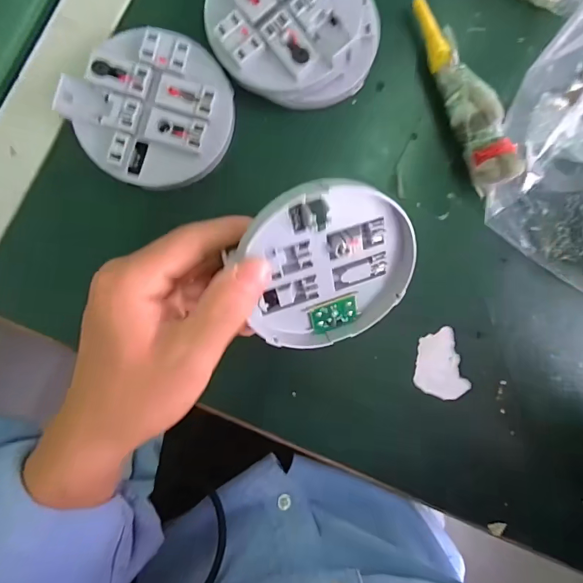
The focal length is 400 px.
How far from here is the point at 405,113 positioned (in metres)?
0.339

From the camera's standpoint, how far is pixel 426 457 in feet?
1.226

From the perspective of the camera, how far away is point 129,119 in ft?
0.863

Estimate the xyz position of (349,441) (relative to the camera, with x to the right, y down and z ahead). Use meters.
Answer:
(0.057, 0.143, 0.392)

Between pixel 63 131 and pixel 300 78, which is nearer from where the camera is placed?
pixel 300 78

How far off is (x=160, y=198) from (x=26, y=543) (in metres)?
0.266

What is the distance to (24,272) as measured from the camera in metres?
0.314

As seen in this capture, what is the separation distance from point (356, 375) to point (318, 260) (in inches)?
8.27

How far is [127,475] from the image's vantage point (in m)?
0.461

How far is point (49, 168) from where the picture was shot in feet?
0.962

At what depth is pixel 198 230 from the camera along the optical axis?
0.215m

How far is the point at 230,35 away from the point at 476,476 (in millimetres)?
396

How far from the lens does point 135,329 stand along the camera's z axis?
7.81 inches

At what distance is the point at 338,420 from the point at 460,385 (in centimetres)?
13.4

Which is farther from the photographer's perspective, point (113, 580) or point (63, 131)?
point (63, 131)

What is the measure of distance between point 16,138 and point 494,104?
0.331 meters

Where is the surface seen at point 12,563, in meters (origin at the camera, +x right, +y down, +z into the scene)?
(-0.141, 0.138, 0.227)

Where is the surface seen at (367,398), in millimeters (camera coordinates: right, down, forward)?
(77, 105, 400)

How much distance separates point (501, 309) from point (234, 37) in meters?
0.290

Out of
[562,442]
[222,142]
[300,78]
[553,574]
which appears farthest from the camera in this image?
[553,574]

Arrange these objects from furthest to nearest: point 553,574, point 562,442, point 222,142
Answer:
1. point 553,574
2. point 562,442
3. point 222,142

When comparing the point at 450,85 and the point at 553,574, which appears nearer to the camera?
the point at 450,85

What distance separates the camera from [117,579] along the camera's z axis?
0.262m
